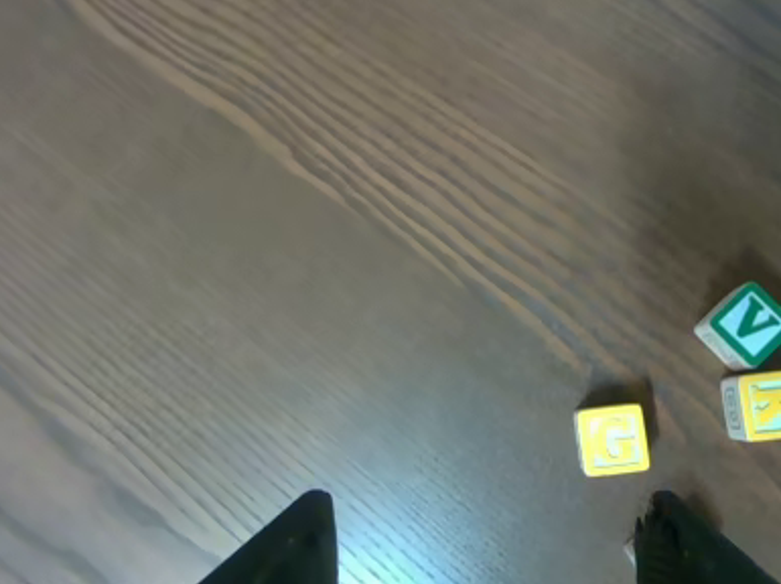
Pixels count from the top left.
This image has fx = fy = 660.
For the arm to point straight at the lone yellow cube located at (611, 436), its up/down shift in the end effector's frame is 120mm down.
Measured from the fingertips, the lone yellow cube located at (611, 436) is 219mm away.
